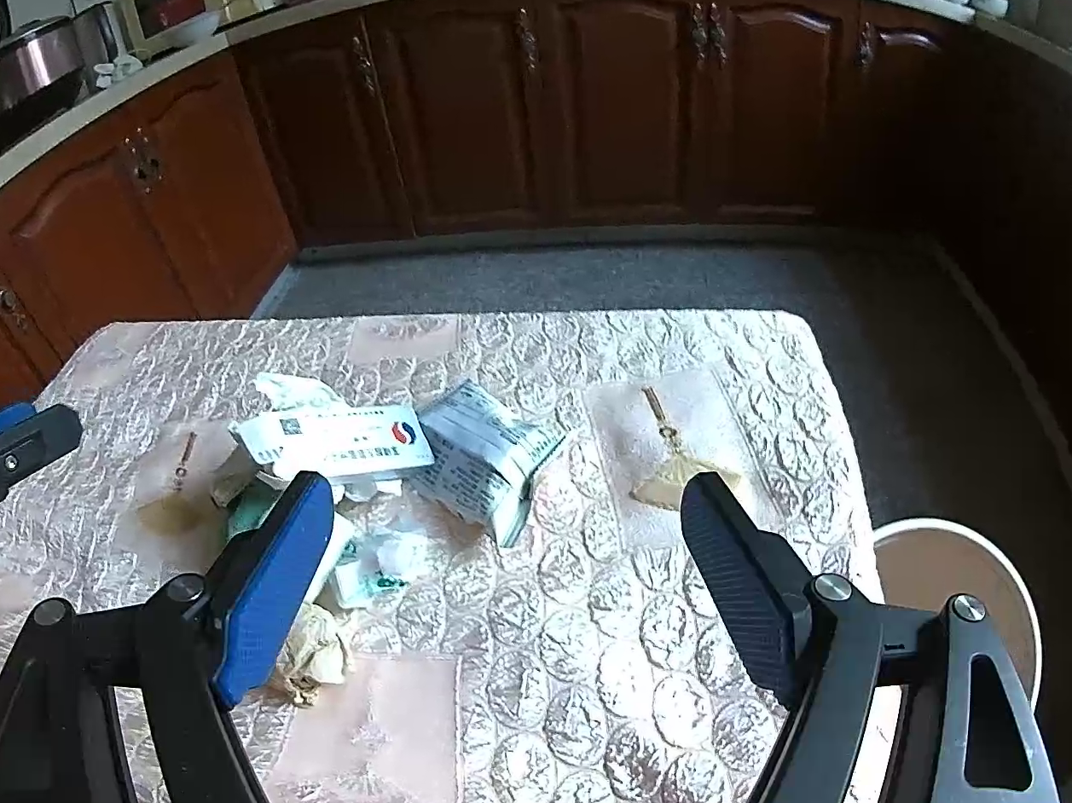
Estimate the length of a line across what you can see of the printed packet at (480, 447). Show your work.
Physical size ≈ 7.8 cm
Edge pixels: (449, 510), (502, 403)
Apparent size = √((502 - 449)² + (510 - 403)²) = 119 px
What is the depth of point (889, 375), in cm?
98.3
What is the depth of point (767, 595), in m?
0.070
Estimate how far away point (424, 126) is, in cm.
123.0
